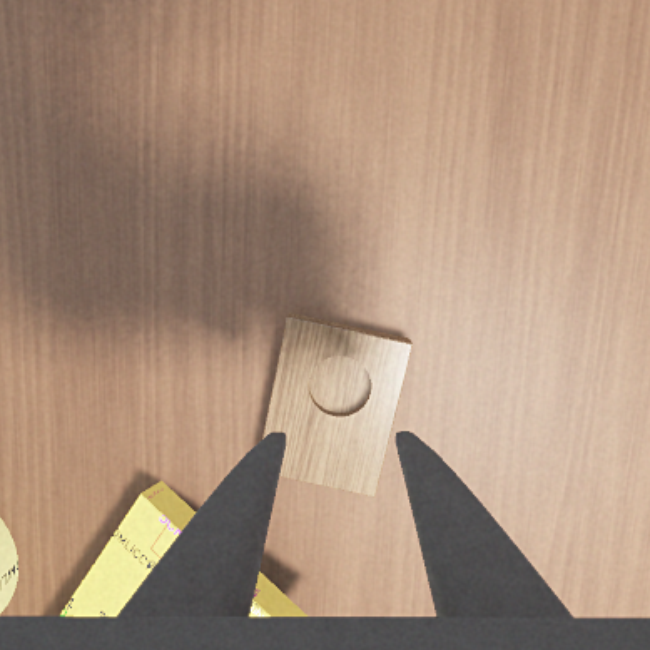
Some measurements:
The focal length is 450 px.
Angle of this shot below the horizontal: 79°
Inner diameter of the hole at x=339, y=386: 3 cm
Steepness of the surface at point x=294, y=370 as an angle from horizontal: 0°
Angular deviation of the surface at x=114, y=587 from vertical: 75°
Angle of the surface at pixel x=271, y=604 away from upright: 1°
